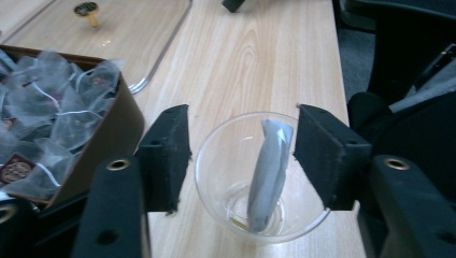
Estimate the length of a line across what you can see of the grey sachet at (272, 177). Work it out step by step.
Real size ≈ 1.5 cm
Opposite edges: (254, 174), (284, 179)
Size in pixels = √((284 - 254)² + (179 - 174)²) = 30 px
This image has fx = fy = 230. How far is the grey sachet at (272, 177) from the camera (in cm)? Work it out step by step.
Depth = focal length · real size / size in pixels = 230 · 1.5 / 30 = 11.5 cm
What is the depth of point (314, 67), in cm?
28.9
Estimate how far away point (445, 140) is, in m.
0.209
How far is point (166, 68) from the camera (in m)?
0.297
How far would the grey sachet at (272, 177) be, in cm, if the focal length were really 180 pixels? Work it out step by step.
Depth = focal length · real size / size in pixels = 180 · 1.5 / 30 = 9.0 cm
